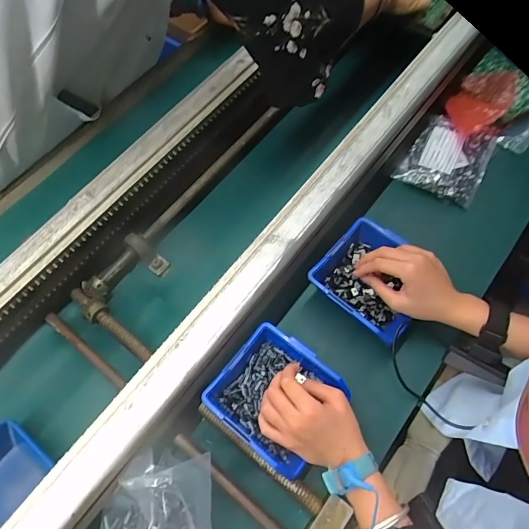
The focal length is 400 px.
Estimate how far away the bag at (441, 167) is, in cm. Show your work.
Endpoints: (412, 144), (484, 174)
Actual span ≈ 12.1 cm
Span in pixels = √((484 − 412)² + (174 − 144)²) = 78 px
Distance from the camera = focal length × actual span / span in pixels = 400 × 12.1 / 78 = 62.1 cm
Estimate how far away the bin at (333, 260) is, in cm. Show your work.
Endpoints: (323, 256), (408, 324)
Actual span ≈ 14.3 cm
Span in pixels = √((408 − 323)² + (324 − 256)²) = 109 px
Distance from the camera = focal length × actual span / span in pixels = 400 × 14.3 / 109 = 52.5 cm
